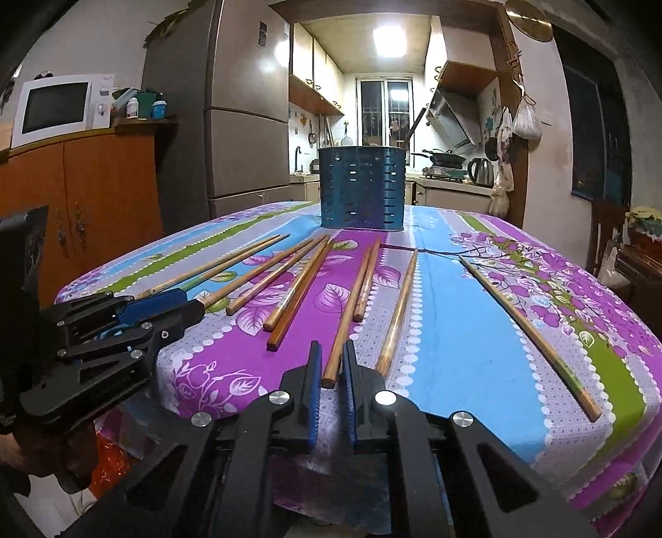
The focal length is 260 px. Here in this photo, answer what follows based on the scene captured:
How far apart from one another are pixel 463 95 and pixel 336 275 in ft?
7.74

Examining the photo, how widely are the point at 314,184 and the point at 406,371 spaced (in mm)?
1860

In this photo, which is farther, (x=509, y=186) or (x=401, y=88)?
(x=401, y=88)

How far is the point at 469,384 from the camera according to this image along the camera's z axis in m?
0.11

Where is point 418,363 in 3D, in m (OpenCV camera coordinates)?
(0.048, 0.043, 0.126)

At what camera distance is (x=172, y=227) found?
3.165ft

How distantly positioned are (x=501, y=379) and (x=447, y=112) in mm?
2539

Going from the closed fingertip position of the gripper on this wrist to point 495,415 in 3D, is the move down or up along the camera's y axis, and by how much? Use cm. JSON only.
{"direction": "down", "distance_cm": 2.4}

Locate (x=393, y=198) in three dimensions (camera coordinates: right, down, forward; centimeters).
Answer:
(10.4, -13.6, 39.2)

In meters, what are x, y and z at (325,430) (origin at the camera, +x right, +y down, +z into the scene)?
(-0.002, 0.060, 0.092)

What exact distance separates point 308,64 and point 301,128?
1.01 metres

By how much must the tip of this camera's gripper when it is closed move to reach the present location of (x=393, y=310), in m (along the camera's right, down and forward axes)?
(0.045, -0.016, 0.050)

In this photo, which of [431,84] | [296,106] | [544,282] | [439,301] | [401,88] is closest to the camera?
[439,301]

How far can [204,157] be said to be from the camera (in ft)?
2.53

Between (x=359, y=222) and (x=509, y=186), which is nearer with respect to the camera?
(x=359, y=222)

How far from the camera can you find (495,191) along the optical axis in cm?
117.4

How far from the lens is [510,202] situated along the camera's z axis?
3.718 feet

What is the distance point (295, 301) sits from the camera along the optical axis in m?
0.19

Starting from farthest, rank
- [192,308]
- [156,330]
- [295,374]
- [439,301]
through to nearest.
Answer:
[439,301] → [192,308] → [156,330] → [295,374]

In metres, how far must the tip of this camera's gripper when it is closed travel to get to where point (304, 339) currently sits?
0.03

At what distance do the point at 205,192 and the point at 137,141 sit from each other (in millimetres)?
370

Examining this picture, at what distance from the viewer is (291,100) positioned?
217.6cm

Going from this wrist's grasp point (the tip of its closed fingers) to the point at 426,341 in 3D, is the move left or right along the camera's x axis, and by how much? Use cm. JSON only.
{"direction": "right", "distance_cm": 5.7}

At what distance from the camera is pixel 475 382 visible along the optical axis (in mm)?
108

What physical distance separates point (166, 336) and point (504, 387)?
7.72 inches

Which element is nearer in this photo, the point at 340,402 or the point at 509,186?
the point at 340,402

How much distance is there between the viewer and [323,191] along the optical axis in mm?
422
